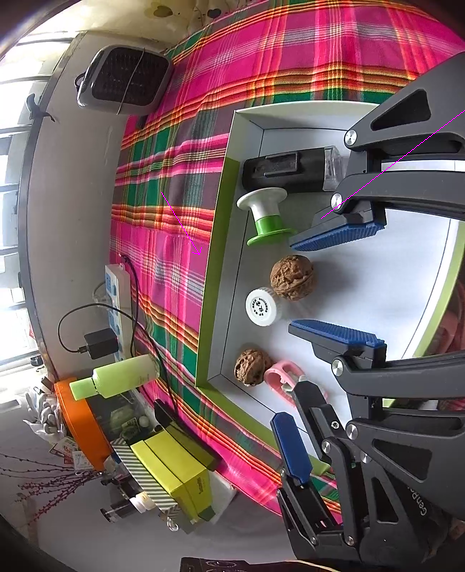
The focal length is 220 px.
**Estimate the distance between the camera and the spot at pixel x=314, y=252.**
Looks like 13.8 centimeters.

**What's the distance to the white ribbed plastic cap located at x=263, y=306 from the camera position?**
Looks like 14.9 centimeters.

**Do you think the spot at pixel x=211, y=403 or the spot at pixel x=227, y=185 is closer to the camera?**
Closer: the spot at pixel x=227, y=185

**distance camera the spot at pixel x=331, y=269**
Roughly 13.3 centimeters from the viewpoint.

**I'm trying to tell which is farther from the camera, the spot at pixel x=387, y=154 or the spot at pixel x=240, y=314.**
Looks like the spot at pixel x=240, y=314.

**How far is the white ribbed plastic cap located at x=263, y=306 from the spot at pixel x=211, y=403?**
It comes to 17.7 centimeters.

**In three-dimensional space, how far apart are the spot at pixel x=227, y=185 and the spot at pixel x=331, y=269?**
8.9 centimeters or so.

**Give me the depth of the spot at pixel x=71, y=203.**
Maybe 35.4 centimeters.

